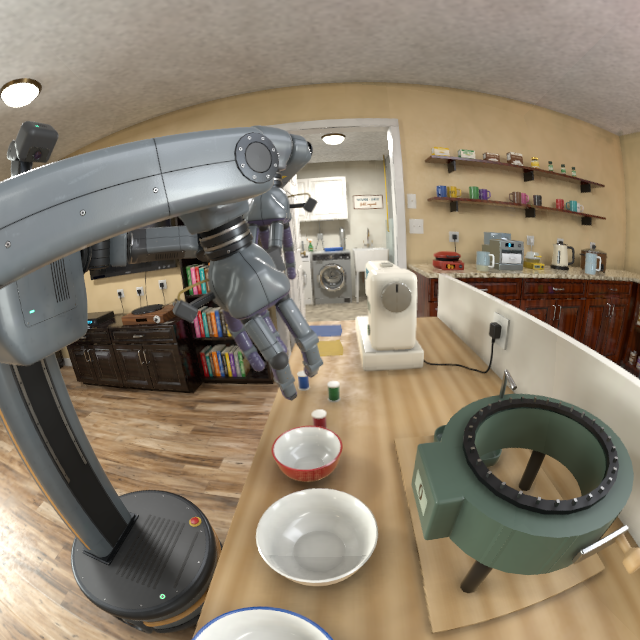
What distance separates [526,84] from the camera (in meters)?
1.458

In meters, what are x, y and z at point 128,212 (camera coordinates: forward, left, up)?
(0.163, 0.127, 0.071)

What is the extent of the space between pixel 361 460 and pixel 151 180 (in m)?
0.523

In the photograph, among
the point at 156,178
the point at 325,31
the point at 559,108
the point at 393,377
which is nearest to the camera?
the point at 156,178

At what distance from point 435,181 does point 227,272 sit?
228.9 cm

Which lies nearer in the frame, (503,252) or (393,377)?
(393,377)

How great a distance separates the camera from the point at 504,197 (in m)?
2.068

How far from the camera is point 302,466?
1.612 ft

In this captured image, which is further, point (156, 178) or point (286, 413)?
point (286, 413)

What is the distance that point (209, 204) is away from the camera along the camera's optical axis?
0.216 metres

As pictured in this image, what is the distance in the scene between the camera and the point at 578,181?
1.821 m

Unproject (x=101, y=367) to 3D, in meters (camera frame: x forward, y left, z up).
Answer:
(2.219, 1.986, -0.432)

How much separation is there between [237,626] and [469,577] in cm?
25.9

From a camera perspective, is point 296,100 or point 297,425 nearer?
point 297,425

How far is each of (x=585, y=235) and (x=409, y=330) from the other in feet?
9.231

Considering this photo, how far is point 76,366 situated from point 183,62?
276.9cm

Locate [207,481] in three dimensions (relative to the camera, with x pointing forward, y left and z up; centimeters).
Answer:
(136.5, 59.6, -85.6)

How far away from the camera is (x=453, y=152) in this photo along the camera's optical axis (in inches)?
78.82

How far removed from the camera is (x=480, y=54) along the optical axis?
1.239 m

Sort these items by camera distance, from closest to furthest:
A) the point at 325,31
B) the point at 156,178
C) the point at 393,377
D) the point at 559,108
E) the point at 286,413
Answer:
the point at 156,178, the point at 286,413, the point at 393,377, the point at 325,31, the point at 559,108

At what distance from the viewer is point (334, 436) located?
1.656 feet

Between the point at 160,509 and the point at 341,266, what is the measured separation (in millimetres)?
4234

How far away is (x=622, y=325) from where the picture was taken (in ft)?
5.880
